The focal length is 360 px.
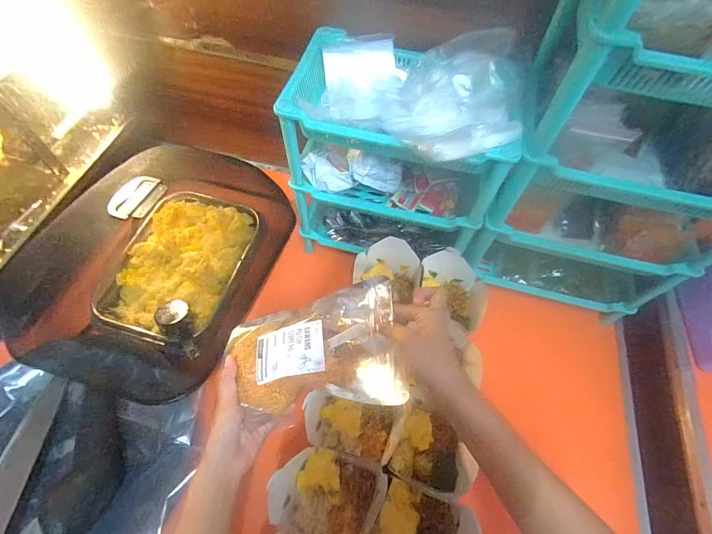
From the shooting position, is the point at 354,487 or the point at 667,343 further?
the point at 667,343

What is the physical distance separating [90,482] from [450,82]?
72.5cm

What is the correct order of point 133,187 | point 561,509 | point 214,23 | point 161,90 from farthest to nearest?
point 161,90 → point 214,23 → point 133,187 → point 561,509

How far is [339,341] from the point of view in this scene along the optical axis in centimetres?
41.7

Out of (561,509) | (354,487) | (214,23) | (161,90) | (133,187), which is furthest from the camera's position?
(161,90)

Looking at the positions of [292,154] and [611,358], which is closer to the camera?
[292,154]

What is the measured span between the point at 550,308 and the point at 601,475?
273 mm

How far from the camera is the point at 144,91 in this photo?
2.309 feet

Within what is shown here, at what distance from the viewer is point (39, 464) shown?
484 mm

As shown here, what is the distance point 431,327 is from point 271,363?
190 millimetres

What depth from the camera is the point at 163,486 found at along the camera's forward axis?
1.578 ft

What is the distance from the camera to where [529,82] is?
1.578ft

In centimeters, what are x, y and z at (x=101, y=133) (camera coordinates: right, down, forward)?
(-50.3, -26.4, 70.4)

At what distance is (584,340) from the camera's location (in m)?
0.645

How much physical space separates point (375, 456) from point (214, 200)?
552 mm

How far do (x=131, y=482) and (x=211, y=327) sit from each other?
23.5 centimetres

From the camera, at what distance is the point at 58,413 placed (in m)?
0.520

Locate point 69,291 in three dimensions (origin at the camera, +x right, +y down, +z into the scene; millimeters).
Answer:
(-520, 44, 647)

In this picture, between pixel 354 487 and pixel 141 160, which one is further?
pixel 141 160

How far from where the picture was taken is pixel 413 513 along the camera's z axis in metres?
0.470

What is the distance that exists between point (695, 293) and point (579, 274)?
157mm

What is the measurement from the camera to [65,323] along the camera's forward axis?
0.646 meters

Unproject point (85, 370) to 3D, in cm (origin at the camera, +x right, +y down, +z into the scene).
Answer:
(-41.8, 16.0, 55.1)
